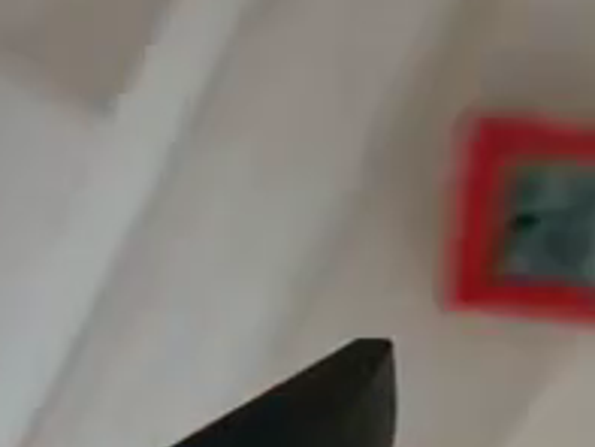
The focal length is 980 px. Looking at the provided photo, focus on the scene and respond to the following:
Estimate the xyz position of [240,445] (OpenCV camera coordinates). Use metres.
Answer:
(-0.004, 0.017, 0.080)

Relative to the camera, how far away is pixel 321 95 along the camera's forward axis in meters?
0.181

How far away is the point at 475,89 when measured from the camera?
6.89 inches

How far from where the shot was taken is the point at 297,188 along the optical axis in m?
0.185

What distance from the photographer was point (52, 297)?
19.7cm

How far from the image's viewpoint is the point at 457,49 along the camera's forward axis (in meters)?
0.174

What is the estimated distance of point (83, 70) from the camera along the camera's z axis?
18.8 centimetres

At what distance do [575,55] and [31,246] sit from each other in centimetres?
10.6

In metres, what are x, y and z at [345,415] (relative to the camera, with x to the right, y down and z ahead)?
(0.005, 0.017, 0.088)

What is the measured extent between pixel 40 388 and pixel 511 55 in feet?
0.355

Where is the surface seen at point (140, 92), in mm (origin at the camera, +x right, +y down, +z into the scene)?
(-27, -24, 187)

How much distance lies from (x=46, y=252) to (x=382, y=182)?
0.207ft

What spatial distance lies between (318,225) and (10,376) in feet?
0.214

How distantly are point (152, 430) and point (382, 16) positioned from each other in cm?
9.0

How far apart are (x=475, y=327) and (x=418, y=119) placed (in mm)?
41

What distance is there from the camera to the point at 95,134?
19.0cm

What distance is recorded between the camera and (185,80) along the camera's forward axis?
0.607 ft

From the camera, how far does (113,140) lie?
189 millimetres
